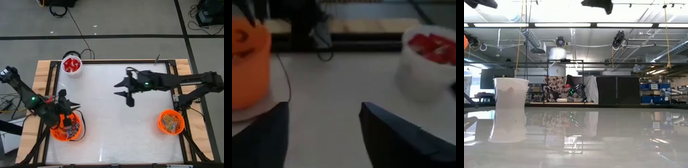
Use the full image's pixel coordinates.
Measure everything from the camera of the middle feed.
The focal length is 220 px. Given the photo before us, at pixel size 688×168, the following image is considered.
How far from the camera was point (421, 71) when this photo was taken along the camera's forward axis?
463 mm

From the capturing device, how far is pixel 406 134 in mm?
76

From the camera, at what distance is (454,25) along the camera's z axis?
7.911ft

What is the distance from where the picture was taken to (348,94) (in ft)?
1.640

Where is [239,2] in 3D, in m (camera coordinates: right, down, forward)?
(-0.125, -0.099, 0.244)

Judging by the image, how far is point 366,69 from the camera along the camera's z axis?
0.564 meters

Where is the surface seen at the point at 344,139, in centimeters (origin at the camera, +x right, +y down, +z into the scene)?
(0.0, 10.4, 42.2)

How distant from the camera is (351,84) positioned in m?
0.523

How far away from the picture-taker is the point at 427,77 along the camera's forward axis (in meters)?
0.466

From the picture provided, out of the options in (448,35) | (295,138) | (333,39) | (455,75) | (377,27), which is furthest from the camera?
(377,27)

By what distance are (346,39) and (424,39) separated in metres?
0.205

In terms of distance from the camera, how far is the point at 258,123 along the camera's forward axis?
77mm

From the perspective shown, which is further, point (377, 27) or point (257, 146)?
point (377, 27)

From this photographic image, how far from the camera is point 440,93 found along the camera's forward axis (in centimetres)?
51.0

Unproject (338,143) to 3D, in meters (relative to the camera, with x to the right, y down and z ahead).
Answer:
(-0.011, 0.109, 0.415)

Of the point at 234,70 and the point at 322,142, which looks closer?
the point at 234,70

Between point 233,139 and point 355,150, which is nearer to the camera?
point 233,139

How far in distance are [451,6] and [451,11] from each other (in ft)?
0.437

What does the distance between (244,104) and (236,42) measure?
0.142 m

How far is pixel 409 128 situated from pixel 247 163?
55 millimetres

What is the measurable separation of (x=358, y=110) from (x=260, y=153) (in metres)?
0.420

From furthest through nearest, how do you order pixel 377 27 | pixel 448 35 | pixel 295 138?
pixel 377 27 → pixel 448 35 → pixel 295 138
